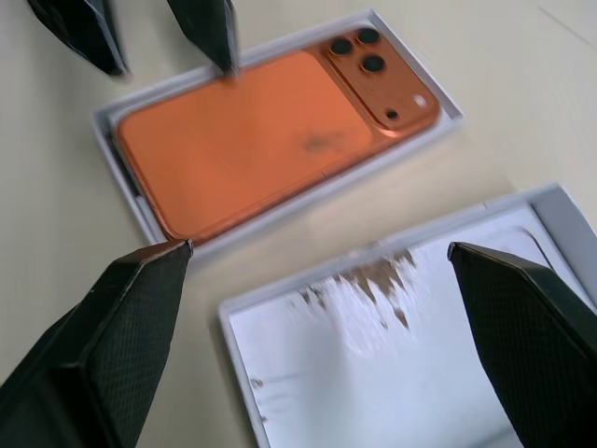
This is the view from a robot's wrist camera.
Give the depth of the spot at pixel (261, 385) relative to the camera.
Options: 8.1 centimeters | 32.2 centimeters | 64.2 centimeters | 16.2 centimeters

16.2 centimeters

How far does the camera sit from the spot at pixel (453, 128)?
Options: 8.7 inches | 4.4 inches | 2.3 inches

8.7 inches

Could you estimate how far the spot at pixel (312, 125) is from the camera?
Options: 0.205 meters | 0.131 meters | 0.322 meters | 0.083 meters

0.205 meters

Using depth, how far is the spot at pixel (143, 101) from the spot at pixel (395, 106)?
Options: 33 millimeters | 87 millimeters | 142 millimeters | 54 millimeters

142 millimeters

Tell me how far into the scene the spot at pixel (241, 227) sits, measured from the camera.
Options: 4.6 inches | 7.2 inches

7.2 inches

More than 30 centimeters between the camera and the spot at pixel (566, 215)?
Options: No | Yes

No

